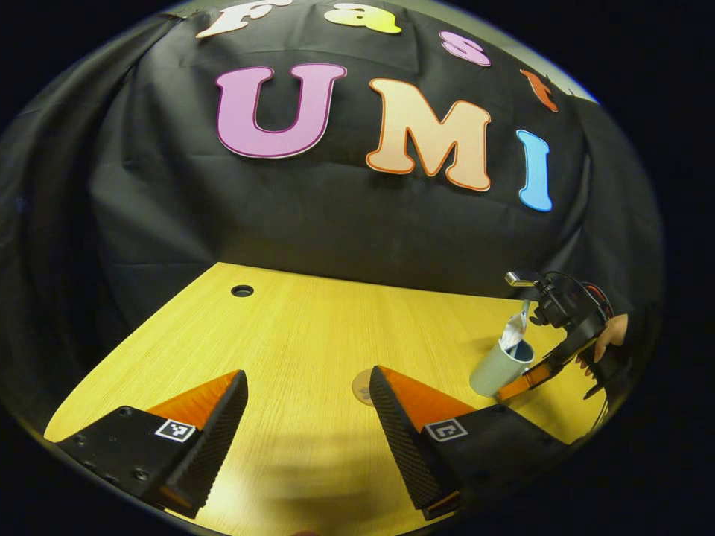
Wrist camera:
Q: From where the camera is, is the spot at (305, 425) the more distant one compared to the spot at (135, 147)? True or false?
A: False
Q: From where the camera is, is the spot at (231, 383) the more distant one compared to the spot at (234, 240)? True or false?
A: False
Q: From where the camera is, is the spot at (363, 310) the more distant one compared to the spot at (339, 272)? True or false?
A: False
Q: From where this photo was taken, how far away is the spot at (155, 193) (inches)?
A: Estimated at 15.7 in.
Q: If I drew a straight line from the spot at (231, 383) to the spot at (363, 310), how long would it be (inches)?
A: The distance is about 16.6 in.
